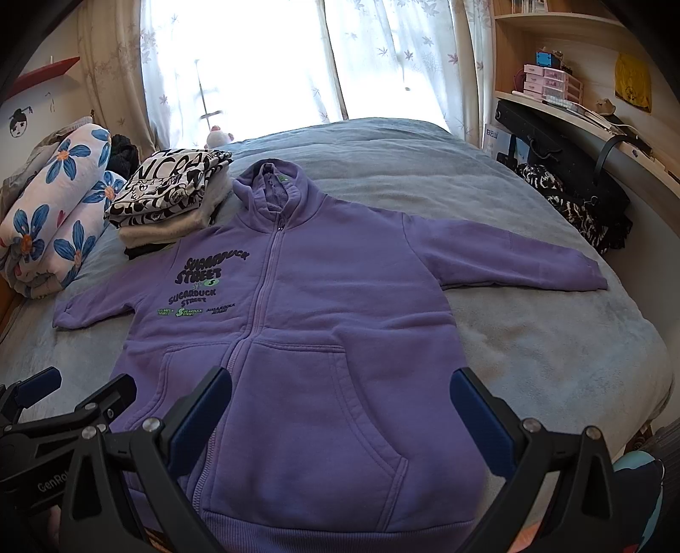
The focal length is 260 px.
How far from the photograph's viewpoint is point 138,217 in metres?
0.466

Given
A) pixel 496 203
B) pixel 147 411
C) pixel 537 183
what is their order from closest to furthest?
pixel 147 411 → pixel 496 203 → pixel 537 183

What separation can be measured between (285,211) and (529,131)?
107.3cm

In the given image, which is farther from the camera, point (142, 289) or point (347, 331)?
point (142, 289)

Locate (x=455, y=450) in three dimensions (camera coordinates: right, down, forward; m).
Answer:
(0.102, 0.137, 0.185)

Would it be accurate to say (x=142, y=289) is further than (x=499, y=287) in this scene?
Yes

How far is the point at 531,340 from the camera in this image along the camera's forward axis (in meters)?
0.275

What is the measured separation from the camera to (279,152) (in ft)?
2.718

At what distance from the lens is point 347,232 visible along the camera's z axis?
455 millimetres

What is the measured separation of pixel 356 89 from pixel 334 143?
0.516 meters

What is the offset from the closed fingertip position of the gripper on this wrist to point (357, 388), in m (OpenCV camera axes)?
(0.016, 0.057, 0.121)

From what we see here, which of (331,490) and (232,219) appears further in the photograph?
(232,219)

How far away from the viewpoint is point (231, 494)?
0.493 ft

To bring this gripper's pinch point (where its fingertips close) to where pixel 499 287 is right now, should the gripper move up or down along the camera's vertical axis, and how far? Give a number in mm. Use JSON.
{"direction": "up", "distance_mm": 48}

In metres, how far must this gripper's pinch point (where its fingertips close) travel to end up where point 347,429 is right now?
0.125

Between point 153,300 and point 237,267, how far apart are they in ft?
0.554

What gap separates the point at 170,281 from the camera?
412 mm

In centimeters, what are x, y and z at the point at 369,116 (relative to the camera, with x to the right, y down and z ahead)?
(15.5, -94.3, 114.6)

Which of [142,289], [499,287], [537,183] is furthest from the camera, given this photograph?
[537,183]

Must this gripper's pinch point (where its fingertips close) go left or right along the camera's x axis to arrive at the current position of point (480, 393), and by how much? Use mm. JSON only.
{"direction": "right", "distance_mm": 52}

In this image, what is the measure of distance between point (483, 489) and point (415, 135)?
3.586ft

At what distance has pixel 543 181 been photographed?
734 mm

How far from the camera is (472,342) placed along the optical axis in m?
0.290

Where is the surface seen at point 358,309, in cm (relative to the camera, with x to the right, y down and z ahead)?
(2.3, 1.8, 33.3)

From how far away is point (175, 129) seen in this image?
1070mm

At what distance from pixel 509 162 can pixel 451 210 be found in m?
0.889

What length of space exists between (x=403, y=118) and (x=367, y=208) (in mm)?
977
